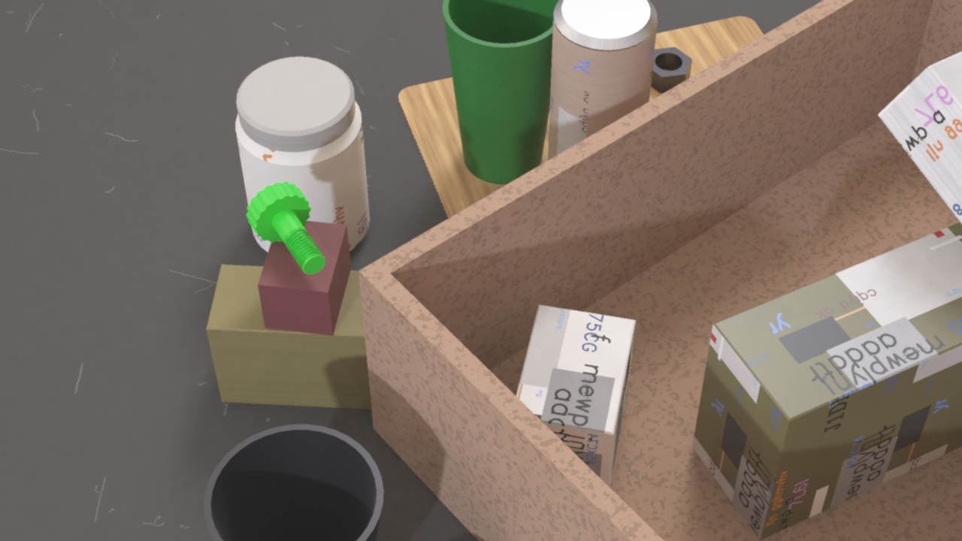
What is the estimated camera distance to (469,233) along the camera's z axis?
28.27 inches

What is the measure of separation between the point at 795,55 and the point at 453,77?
0.184 m

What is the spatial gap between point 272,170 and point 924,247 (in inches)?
12.81

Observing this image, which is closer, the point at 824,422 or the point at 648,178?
the point at 824,422

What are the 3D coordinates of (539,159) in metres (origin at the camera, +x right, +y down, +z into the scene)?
(0.034, -0.064, 0.903)

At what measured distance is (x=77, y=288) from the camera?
2.793ft

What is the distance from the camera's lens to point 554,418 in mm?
711

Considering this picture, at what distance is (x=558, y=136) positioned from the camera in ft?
2.763

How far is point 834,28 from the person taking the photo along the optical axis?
827 mm

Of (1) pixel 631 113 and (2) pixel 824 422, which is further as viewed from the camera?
(1) pixel 631 113

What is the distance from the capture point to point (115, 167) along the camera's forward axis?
913 mm

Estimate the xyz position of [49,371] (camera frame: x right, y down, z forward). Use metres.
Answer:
(-0.224, 0.053, 0.814)

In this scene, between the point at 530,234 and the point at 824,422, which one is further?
the point at 530,234

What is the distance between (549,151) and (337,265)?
0.171m

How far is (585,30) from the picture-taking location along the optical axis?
0.785 metres

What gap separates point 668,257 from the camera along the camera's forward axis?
85.9 cm

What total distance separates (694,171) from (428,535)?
0.237 m
